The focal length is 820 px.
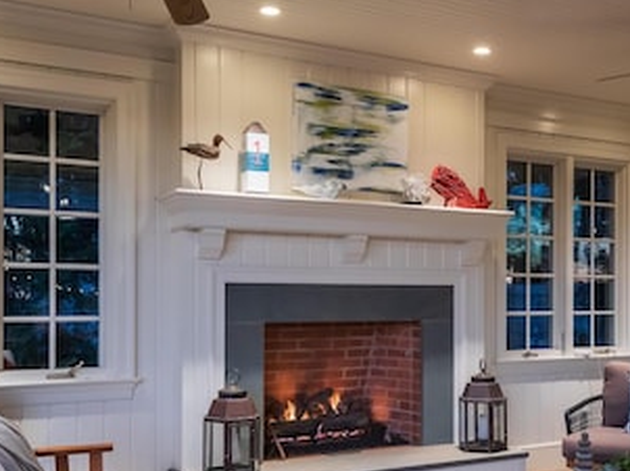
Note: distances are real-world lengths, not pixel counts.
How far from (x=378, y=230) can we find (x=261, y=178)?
0.79 m

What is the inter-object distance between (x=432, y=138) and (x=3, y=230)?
261 centimetres

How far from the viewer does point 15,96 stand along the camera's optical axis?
4.85 meters

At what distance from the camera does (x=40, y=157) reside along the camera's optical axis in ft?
16.2

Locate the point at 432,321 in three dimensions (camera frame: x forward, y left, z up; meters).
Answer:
(5.32, -0.78, -0.57)

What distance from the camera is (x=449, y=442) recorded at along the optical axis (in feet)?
17.3

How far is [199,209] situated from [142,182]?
55 cm

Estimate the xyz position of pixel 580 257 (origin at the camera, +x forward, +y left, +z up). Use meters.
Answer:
(6.27, -2.12, -0.17)

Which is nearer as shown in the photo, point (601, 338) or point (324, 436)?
point (324, 436)

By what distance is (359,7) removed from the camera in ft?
14.4

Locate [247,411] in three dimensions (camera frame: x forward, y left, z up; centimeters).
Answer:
(451, 36, -97)

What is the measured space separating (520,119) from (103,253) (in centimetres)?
306

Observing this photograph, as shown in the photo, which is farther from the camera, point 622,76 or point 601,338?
point 601,338

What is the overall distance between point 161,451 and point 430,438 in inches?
66.2

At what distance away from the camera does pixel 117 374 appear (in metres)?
4.87

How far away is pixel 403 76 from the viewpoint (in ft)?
17.5

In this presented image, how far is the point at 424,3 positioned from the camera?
4298 millimetres

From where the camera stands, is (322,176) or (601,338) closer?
(322,176)

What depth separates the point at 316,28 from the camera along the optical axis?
4754 millimetres

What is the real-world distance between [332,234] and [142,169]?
1.16 metres

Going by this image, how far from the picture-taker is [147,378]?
4.90 m
